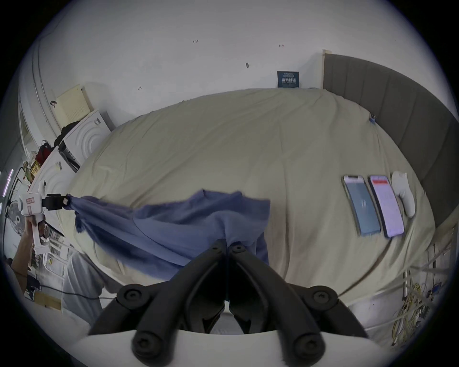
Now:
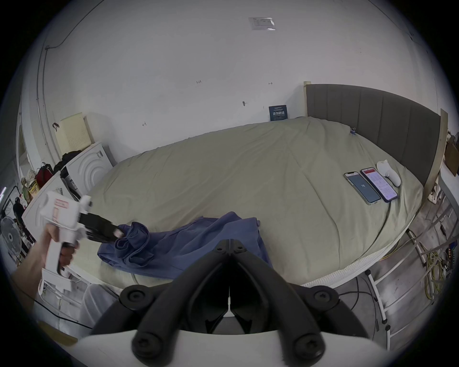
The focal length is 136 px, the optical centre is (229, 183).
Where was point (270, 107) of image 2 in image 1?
[279, 72]
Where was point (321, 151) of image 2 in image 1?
[322, 135]
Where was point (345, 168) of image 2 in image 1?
[348, 168]
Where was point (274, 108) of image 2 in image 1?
[284, 74]
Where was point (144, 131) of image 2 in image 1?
[140, 95]
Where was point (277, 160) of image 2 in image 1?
[256, 139]
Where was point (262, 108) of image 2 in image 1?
[269, 72]
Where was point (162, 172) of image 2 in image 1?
[140, 142]
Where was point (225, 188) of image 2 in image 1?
[181, 169]
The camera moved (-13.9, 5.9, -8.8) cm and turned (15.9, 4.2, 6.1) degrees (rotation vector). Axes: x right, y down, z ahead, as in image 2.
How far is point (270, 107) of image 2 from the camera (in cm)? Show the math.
Match in image 1: (279, 72)
Lens distortion: too large to triangulate
Estimated depth ≈ 108.8 cm
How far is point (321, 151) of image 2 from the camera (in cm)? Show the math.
Match in image 1: (322, 135)
Lens distortion: too large to triangulate
Estimated depth ≈ 47.0 cm
